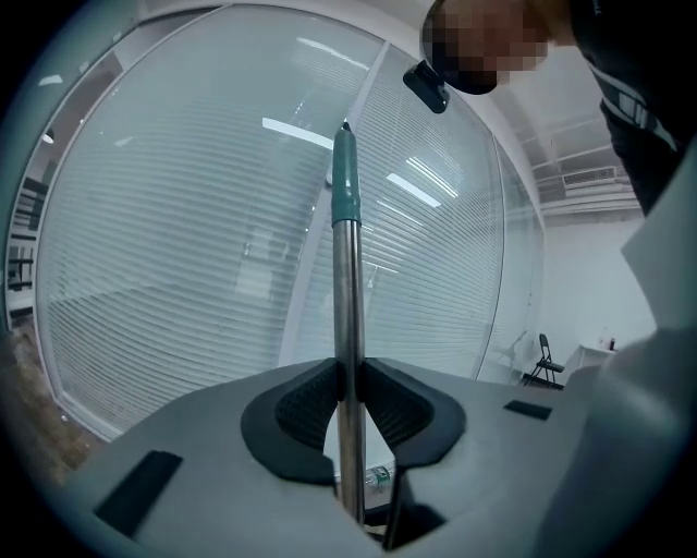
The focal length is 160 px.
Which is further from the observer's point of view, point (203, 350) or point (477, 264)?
point (477, 264)

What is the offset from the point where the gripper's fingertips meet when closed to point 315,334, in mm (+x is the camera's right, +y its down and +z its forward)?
(-99, 91, 299)

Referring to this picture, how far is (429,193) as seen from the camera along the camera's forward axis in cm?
53.9

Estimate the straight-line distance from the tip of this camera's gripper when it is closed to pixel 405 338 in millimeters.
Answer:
487

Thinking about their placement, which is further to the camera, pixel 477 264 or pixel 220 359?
pixel 477 264

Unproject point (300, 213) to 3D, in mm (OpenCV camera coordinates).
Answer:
(-123, -161, 377)

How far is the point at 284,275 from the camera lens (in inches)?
14.72

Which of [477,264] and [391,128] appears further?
[477,264]

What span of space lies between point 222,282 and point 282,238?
0.572ft

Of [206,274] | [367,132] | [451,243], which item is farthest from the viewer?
[451,243]

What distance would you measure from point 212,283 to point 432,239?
26.69 inches

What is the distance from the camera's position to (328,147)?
38.4 cm

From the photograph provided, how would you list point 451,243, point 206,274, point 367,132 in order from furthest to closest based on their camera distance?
point 451,243, point 367,132, point 206,274

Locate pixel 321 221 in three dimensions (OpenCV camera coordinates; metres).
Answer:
(-0.071, -0.142, 0.394)

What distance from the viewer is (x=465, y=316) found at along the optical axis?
2.233 feet

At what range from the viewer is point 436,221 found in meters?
0.556

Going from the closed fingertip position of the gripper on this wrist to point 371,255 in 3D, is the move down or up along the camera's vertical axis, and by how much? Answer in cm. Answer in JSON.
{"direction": "up", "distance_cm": 11.9}

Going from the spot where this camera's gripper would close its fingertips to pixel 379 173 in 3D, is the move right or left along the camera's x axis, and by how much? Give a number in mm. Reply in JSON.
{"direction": "right", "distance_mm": 82}

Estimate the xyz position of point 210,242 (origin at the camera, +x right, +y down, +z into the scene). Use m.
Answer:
(-0.316, -0.082, 0.302)

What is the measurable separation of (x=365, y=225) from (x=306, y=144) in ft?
0.915

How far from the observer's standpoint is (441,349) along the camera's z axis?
2.053 ft

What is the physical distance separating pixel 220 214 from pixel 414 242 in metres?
0.553

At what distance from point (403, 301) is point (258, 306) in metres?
0.421

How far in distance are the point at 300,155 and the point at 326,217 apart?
7.35 inches

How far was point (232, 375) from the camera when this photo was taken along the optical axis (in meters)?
0.337

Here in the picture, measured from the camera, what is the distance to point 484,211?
718 millimetres

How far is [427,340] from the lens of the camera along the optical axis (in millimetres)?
582
